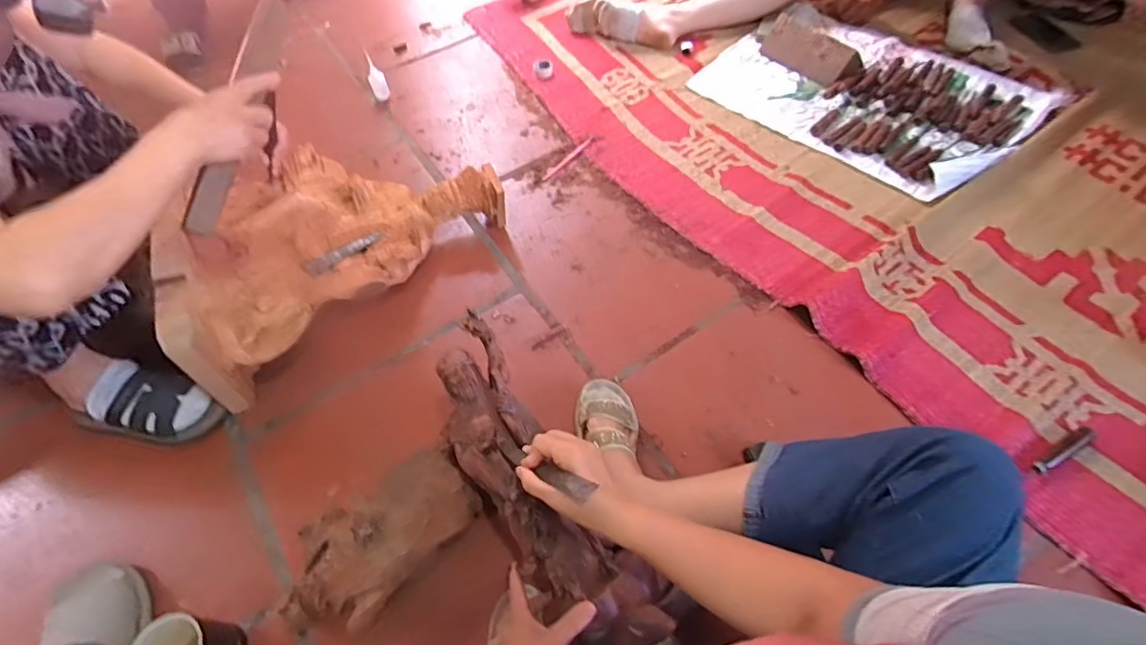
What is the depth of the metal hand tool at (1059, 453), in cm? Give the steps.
Edge pixels: (1035, 471), (1092, 429)
True size across the view: about 9.9 cm
Size in the image = sqrt((1092 - 1035)^2 + (471 - 429)^2) = 71 px
Focal length: about 530 px
Distance = focal length * true size / size in the image = 530 * 9.9 / 71 = 73.9 cm
